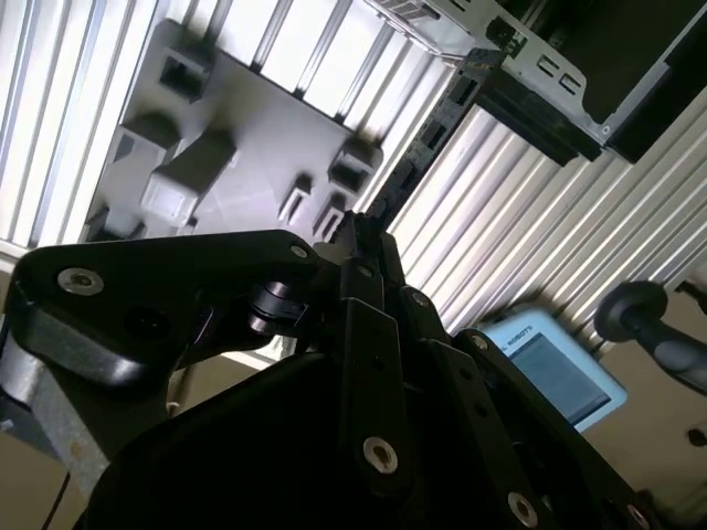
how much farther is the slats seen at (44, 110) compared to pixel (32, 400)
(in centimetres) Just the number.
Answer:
28.8
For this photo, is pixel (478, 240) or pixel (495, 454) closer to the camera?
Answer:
pixel (495, 454)
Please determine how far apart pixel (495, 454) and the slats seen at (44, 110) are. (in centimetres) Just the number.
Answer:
42.9
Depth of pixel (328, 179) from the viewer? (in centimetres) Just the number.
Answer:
36.6
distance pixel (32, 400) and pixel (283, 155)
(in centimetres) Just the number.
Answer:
33.2
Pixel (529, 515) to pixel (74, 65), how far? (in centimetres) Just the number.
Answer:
42.0
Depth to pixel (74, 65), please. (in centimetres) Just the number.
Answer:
34.3
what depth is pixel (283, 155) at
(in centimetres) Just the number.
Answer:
38.1
